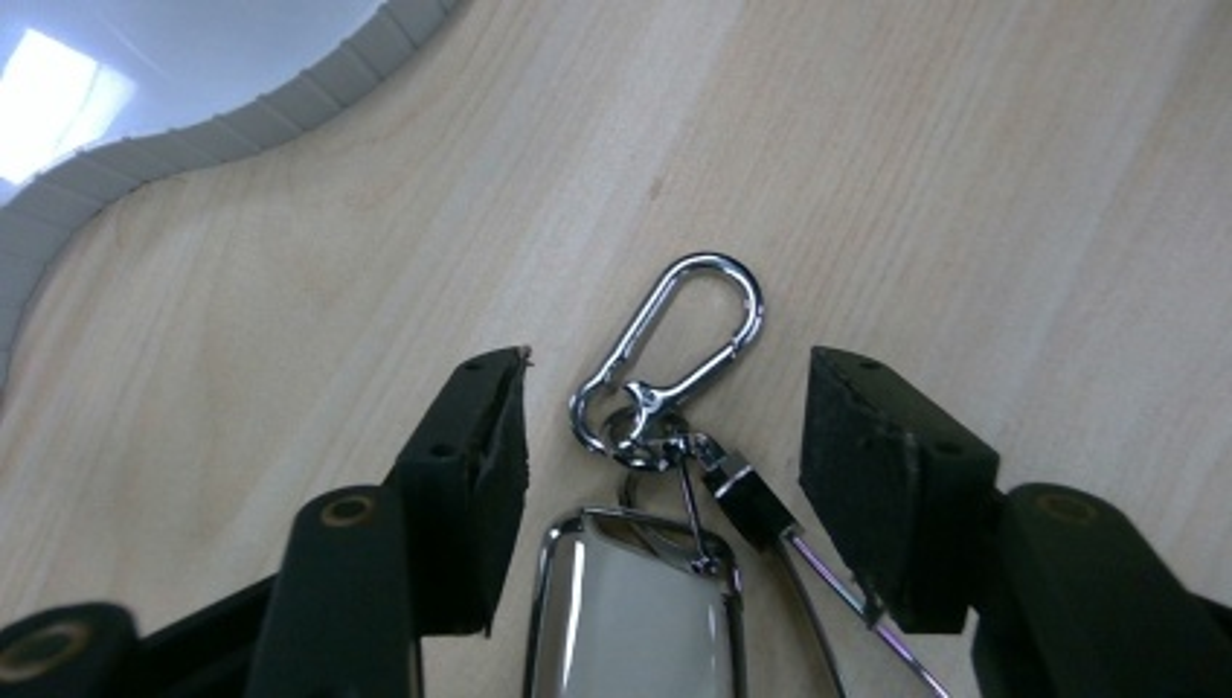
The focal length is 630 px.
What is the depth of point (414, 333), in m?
0.134
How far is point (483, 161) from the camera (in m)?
0.135
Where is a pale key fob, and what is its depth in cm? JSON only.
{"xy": [634, 618], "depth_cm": 11.5}
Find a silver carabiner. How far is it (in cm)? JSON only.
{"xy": [655, 399], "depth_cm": 12.3}
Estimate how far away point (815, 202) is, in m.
0.127
